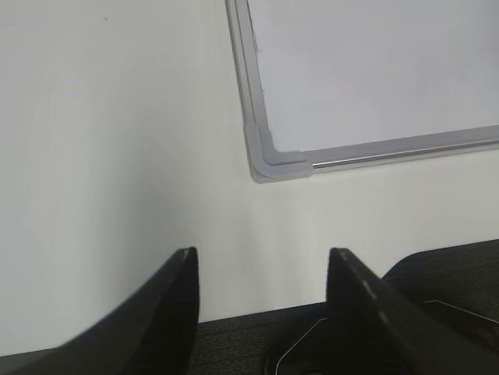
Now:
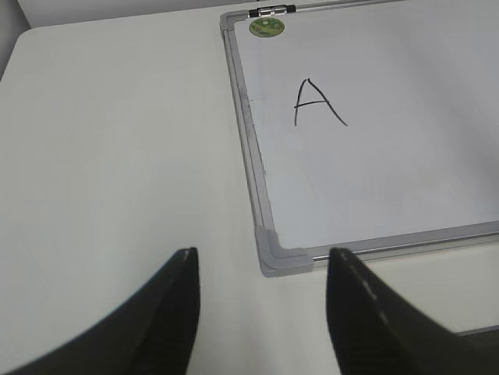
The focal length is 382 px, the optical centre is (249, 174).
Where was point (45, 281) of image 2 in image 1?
out of view
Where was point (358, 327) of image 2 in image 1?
on the gripper
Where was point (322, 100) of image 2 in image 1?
out of view
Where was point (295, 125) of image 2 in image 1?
out of view
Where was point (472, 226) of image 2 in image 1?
[496, 127]
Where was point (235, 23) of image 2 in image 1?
out of view
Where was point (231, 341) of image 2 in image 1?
[218, 253]
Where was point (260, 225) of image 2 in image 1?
[250, 122]
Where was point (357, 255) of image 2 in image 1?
[362, 160]
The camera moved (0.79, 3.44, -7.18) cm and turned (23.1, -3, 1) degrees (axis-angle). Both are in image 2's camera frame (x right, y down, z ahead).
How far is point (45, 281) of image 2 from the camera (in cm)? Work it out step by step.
In image 1: out of view, so can't triangulate
Depth by eye ≈ 36.2 cm
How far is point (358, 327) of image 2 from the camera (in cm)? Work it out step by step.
In image 1: it moves with the camera, so can't triangulate
Depth by eye ≈ 9.0 cm
